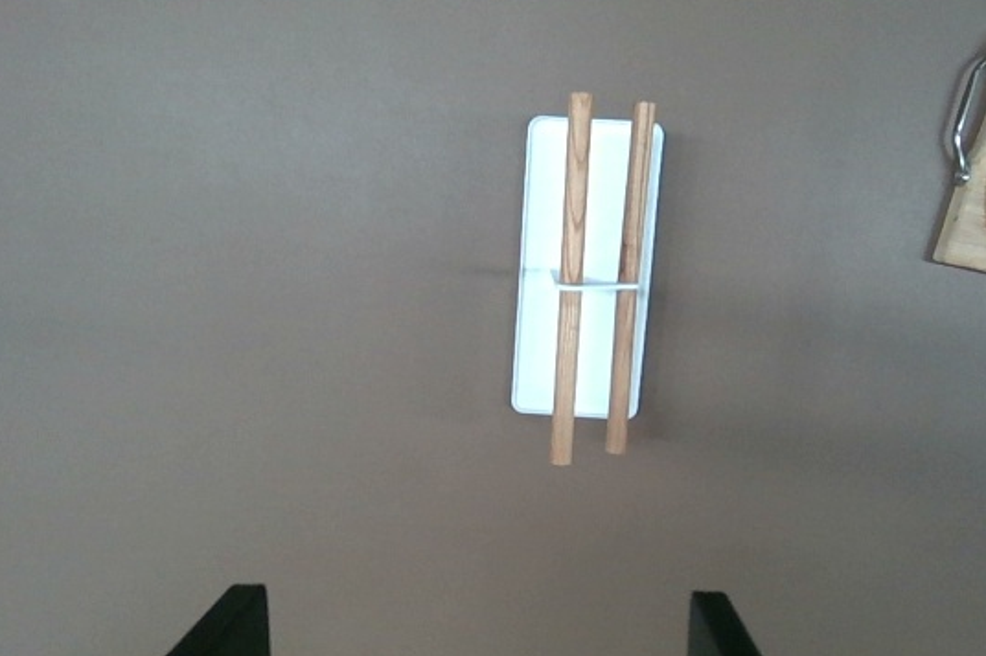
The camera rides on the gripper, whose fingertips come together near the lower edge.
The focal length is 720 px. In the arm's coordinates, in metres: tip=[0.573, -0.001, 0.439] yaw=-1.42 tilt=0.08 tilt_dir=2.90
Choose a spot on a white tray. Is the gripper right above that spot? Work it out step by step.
White tray: at (538, 326)
Spot straight below the gripper: (528, 352)
Offset right in the picture ≈ 0.008 m
Offset up in the picture ≈ 0.022 m
Picture right, in the arm's axes = (cos(yaw), sin(yaw)) = (cos(-1.42), sin(-1.42)) = (0.150, -0.989)
Picture up, in the arm's axes = (-sin(yaw), cos(yaw)) = (0.989, 0.150)
Move = offset right × picture right + offset up × picture up = 0.008 × (0.150, -0.989) + 0.022 × (0.989, 0.150) = (0.023, -0.005) m
Goal = tip + move = (0.573, -0.001) + (0.023, -0.005) = (0.596, -0.006) m
Distance to move = √(0.023² + (-0.005)²) = 0.024 m
Lined up (within 0.02 m)? 0.024 ≥ 0.02, so no
